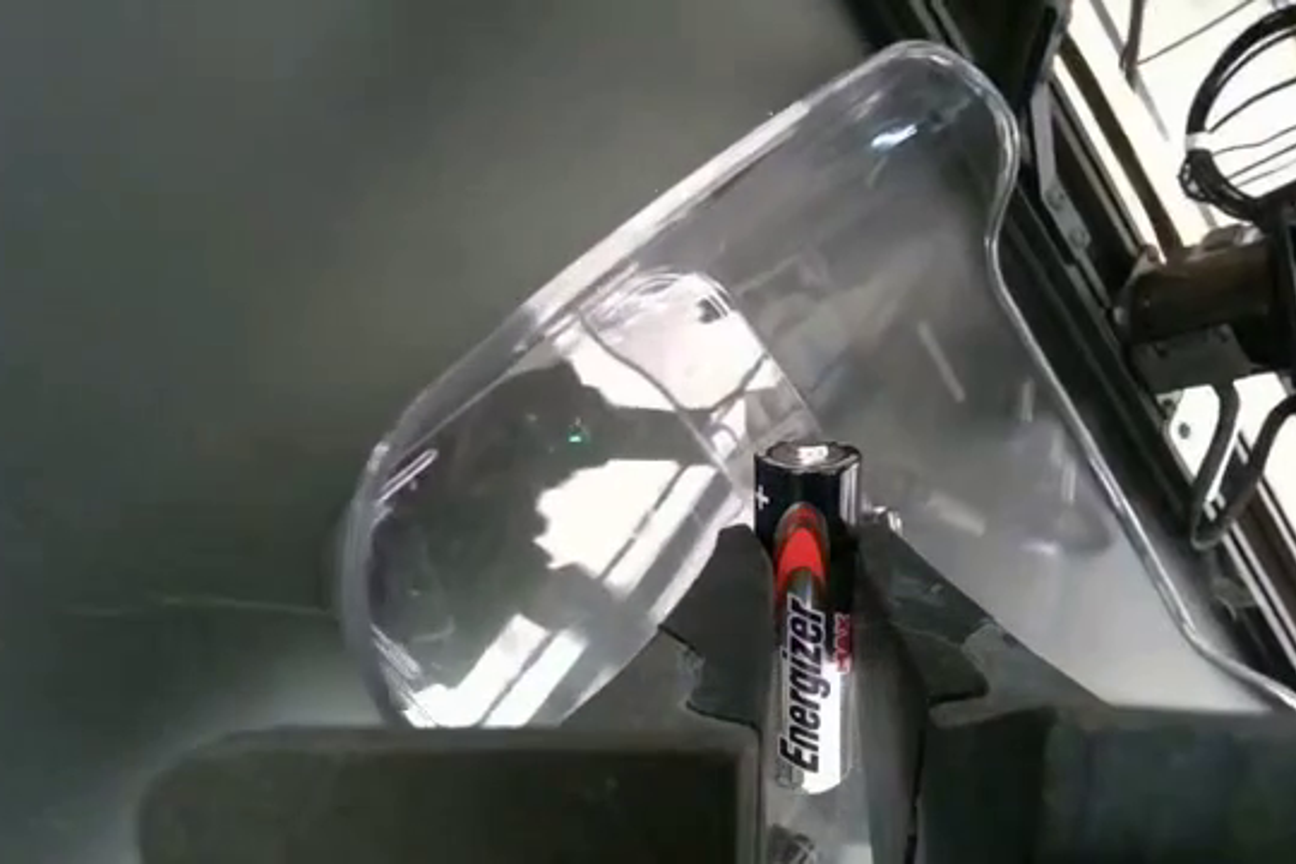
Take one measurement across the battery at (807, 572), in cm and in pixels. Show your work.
Actual size ≈ 4.8 cm
Edges: (807, 442), (807, 793)
Apparent size = 793 - 442 = 351 px
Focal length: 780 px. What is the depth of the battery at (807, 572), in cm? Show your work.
Depth = focal length · actual size / apparent size = 780 · 4.8 / 351 = 10.7 cm
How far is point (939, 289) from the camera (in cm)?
32.0
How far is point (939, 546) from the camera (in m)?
0.299
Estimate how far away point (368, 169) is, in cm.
20.9
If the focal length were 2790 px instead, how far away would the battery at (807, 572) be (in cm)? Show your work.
Depth = focal length · actual size / apparent size = 2790 · 4.8 / 351 = 38.2 cm
